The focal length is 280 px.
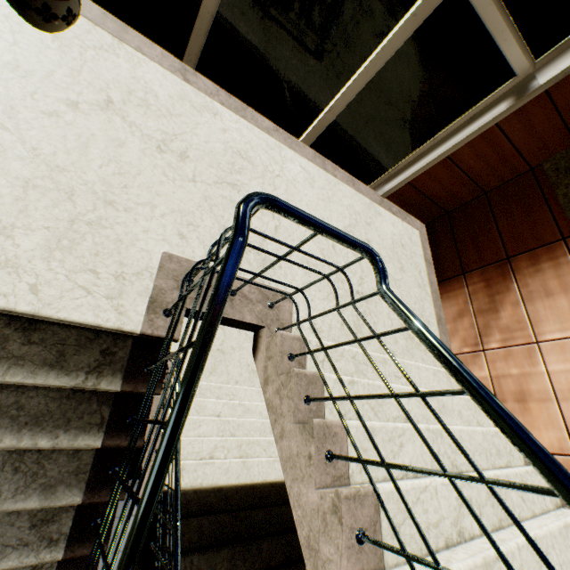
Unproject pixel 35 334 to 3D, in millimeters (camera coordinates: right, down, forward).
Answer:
(-1289, 255, 1471)

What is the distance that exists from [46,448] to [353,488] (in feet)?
5.11

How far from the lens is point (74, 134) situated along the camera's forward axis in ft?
5.76

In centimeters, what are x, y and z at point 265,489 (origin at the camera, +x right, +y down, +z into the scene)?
(-28, 294, 410)

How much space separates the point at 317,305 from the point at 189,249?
115 centimetres

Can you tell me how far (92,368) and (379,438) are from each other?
1.67 m

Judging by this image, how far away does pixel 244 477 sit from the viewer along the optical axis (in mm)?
4148

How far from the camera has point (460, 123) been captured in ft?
10.1

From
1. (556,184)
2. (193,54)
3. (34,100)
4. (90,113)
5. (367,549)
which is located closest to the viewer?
(367,549)

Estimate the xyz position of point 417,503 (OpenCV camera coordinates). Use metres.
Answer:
(0.66, 1.09, 1.42)

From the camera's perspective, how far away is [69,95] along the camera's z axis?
1820 millimetres

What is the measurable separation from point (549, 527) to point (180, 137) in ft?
12.0

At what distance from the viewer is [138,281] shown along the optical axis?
1.68 meters

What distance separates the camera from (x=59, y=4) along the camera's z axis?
1.70 metres

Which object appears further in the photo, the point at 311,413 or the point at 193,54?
the point at 193,54

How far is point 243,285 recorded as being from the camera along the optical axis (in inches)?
74.3

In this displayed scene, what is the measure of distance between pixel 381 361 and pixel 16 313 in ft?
7.95

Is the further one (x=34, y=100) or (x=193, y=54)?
(x=193, y=54)

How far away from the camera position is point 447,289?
383cm

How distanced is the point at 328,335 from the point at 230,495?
296cm

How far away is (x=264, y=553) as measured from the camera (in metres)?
3.49

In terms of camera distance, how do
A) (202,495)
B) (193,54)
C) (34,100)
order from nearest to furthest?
(34,100), (193,54), (202,495)

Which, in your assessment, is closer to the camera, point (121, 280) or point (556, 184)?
point (121, 280)
